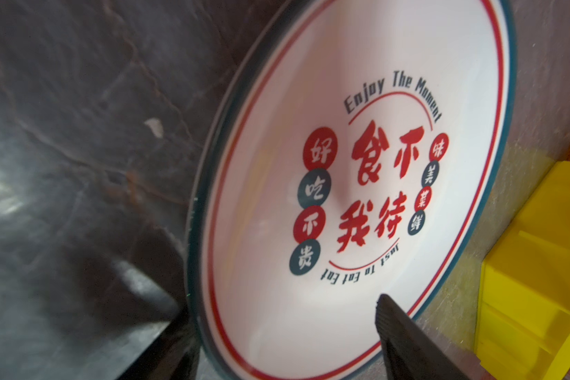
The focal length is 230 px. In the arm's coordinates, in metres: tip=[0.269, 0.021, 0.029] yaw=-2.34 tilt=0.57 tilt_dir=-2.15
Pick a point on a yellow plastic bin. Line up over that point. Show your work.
Yellow plastic bin: pixel (553, 264)
Going straight down, the gripper lands at: (278, 289)
Offset right in the picture ≈ 0.332 m
Offset up in the picture ≈ -0.104 m, after correcting for the viewing angle (in raw pixels, the point is above the landing spot)
Picture right, in the arm's axes = (cos(yaw), sin(yaw)) = (cos(-2.34), sin(-2.34)) = (-0.696, -0.718)
Picture up, in the arm's axes = (-sin(yaw), cos(yaw)) = (0.718, -0.696)
Move = offset right × picture right + offset up × picture up = 0.332 × (-0.696, -0.718) + (-0.104) × (0.718, -0.696) = (-0.306, -0.166) m
Goal = tip + move = (0.269, 0.021) + (-0.306, -0.166) = (-0.037, -0.145) m
Length of the move = √((-0.306)² + (-0.166)²) = 0.348 m
Lined up to begin with (within 0.02 m)? 0.348 ≥ 0.02, so no
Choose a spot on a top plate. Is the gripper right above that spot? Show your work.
Top plate: pixel (356, 143)
Going straight down, the gripper lands at: (278, 289)
Offset right in the picture ≈ 0.044 m
Offset up in the picture ≈ 0.055 m
Picture right, in the arm's axes = (cos(yaw), sin(yaw)) = (cos(-2.34), sin(-2.34)) = (-0.696, -0.718)
Picture up, in the arm's axes = (-sin(yaw), cos(yaw)) = (0.718, -0.696)
Move = offset right × picture right + offset up × picture up = 0.044 × (-0.696, -0.718) + 0.055 × (0.718, -0.696) = (0.009, -0.070) m
Goal = tip + move = (0.269, 0.021) + (0.009, -0.070) = (0.278, -0.049) m
Length of the move = √(0.009² + (-0.070)²) = 0.071 m
Lined up (within 0.02 m)? 0.071 ≥ 0.02, so no
